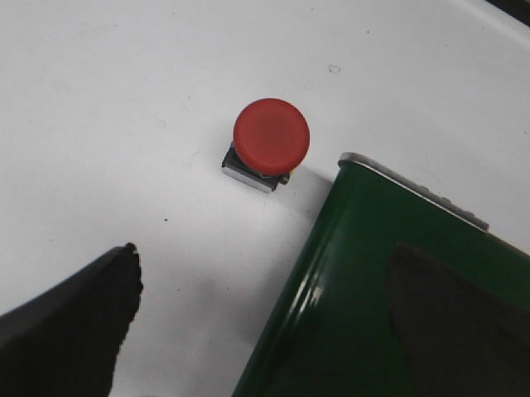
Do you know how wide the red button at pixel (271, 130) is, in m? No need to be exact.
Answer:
approximately 0.04 m
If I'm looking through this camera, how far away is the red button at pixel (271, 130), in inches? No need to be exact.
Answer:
approximately 8 in
